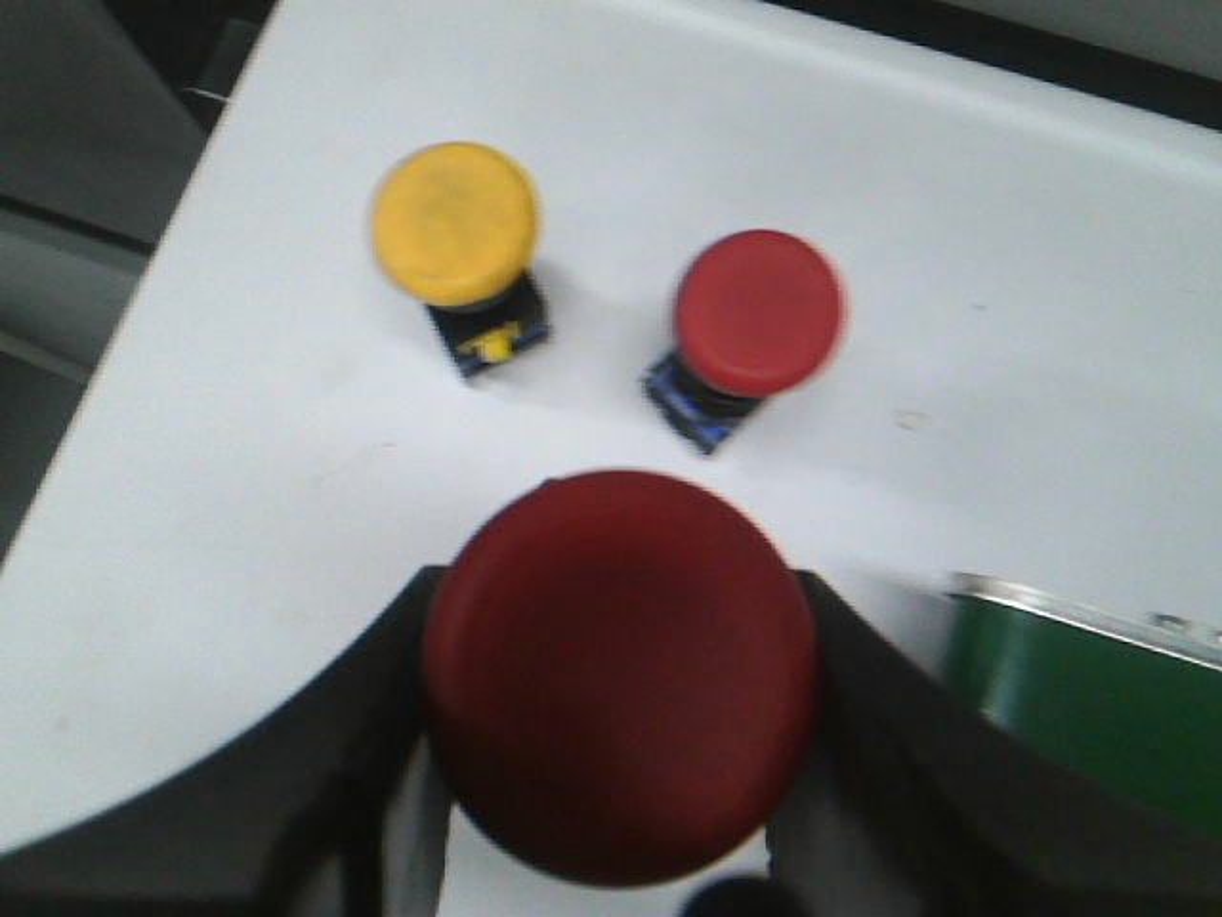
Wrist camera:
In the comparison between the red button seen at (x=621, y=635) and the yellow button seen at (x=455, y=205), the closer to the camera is the red button.
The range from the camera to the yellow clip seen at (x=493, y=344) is two hundred forty-two millimetres.
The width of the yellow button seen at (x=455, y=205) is thirty-six millimetres.
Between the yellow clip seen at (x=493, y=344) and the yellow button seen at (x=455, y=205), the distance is forty-four millimetres.
